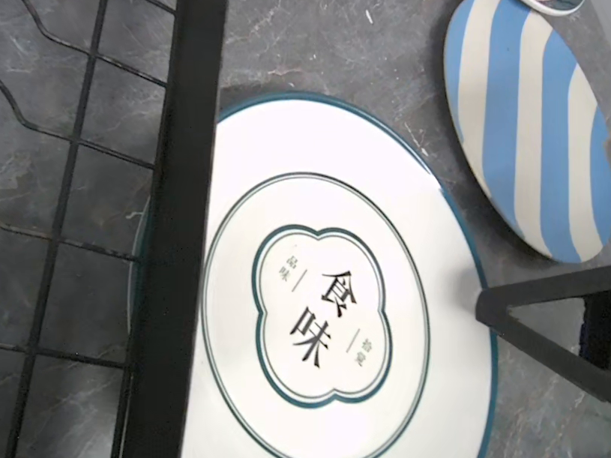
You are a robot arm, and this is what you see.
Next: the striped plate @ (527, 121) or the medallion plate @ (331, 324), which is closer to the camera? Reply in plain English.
When the striped plate @ (527, 121) and the medallion plate @ (331, 324) are compared by distance to the camera, the closer is the medallion plate.
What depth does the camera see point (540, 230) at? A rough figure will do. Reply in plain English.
Measured from the camera, point (540, 230) is 39 centimetres away.
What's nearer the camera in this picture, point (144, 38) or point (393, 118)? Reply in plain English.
Of point (144, 38) and point (393, 118), the shallower in depth is point (144, 38).
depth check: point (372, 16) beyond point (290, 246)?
yes
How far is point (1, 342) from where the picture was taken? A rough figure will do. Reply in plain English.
From where the picture was taken, point (1, 342) is about 17 centimetres away.
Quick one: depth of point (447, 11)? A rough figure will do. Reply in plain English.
The camera is separated from point (447, 11) by 39 centimetres.
